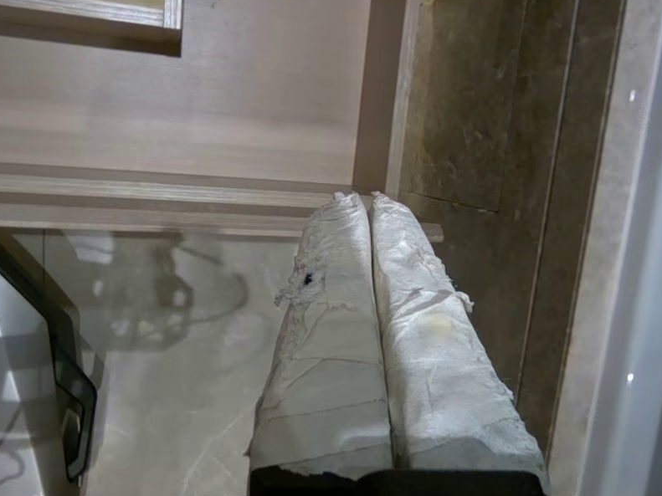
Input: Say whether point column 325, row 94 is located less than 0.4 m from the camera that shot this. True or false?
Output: false
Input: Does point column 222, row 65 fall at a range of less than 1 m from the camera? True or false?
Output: true
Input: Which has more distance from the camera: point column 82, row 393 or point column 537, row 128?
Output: Point column 82, row 393, I'd say.
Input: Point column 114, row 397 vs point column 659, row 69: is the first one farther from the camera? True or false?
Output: true
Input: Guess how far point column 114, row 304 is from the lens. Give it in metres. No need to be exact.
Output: The camera is 0.95 m from point column 114, row 304.
